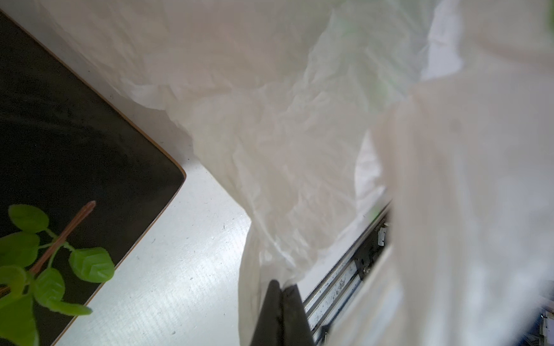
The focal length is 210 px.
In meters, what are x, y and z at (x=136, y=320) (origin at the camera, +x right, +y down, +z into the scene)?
(-0.131, 0.129, 0.204)

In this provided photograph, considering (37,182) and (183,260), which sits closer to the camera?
(37,182)

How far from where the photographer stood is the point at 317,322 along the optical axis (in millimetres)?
333

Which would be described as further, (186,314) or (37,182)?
(186,314)

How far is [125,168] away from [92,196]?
3.0 centimetres

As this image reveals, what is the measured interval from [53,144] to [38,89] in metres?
0.038

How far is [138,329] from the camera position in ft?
0.672

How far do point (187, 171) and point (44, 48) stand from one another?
13.4 centimetres

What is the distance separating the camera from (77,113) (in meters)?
0.174

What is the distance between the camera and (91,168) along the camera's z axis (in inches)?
7.03

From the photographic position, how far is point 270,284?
0.293 feet

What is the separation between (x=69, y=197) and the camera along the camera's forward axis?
0.563ft

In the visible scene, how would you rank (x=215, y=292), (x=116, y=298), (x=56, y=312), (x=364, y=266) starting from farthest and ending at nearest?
(x=364, y=266) → (x=215, y=292) → (x=116, y=298) → (x=56, y=312)

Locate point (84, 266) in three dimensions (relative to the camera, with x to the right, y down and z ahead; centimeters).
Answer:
(-15.0, 6.8, 17.2)

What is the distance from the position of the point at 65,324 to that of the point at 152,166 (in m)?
0.124

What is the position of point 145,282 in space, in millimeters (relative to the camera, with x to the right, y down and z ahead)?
(-126, 98, 210)

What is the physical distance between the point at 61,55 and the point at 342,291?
1.468ft

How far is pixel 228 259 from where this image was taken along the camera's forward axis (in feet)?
0.843

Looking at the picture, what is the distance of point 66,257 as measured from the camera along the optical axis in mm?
168

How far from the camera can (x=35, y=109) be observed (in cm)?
16.2

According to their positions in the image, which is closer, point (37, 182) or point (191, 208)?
point (37, 182)

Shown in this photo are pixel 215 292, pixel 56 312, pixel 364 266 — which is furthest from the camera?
pixel 364 266

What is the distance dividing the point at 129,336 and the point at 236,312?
107 millimetres
